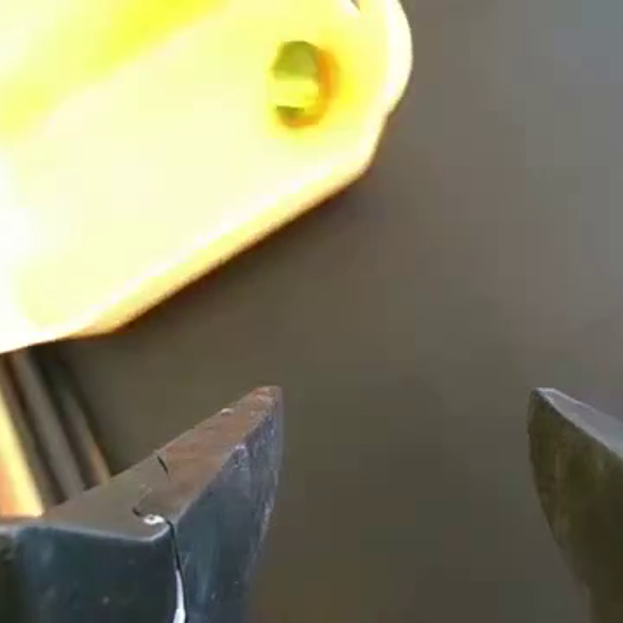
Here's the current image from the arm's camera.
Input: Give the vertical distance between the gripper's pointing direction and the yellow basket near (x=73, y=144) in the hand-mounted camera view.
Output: Up 1.6 in.
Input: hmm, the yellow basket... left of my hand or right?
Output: Left.
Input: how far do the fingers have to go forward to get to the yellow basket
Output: 7.8 in.
